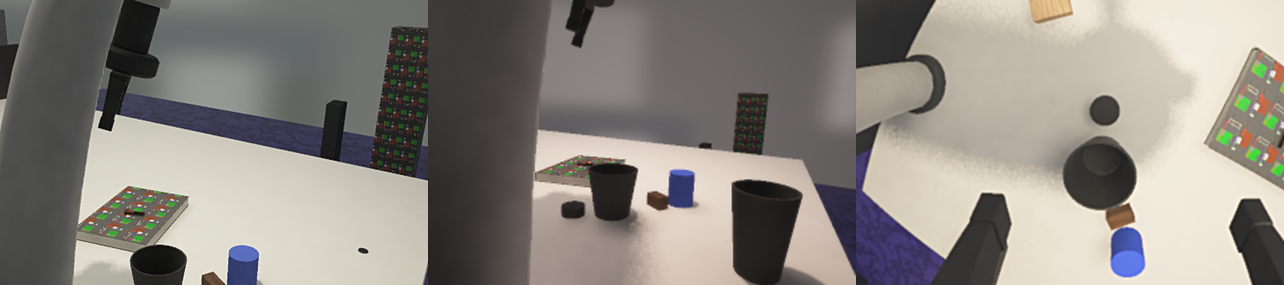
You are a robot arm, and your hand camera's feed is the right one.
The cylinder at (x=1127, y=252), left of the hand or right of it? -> right
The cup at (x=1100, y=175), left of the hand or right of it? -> left
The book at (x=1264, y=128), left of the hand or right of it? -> right
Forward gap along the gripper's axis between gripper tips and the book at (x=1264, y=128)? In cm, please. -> 24.5
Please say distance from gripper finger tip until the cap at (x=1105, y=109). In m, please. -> 0.271
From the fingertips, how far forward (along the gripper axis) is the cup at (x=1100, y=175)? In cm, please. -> 24.6
